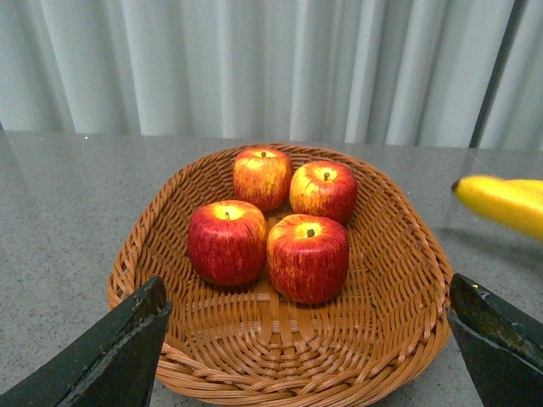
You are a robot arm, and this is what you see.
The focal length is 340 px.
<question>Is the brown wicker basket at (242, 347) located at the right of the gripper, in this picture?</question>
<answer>no</answer>
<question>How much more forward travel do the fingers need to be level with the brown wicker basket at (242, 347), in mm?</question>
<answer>82 mm</answer>
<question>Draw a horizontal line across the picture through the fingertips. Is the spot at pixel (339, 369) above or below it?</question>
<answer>below</answer>
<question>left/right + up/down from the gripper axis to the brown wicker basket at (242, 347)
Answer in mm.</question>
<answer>left 30 mm and down 137 mm</answer>
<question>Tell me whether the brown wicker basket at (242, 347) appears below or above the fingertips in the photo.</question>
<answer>below</answer>
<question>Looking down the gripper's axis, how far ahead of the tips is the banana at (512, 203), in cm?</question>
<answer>17.6 cm</answer>
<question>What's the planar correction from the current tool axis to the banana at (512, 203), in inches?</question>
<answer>right 7.8 in and down 2.8 in</answer>
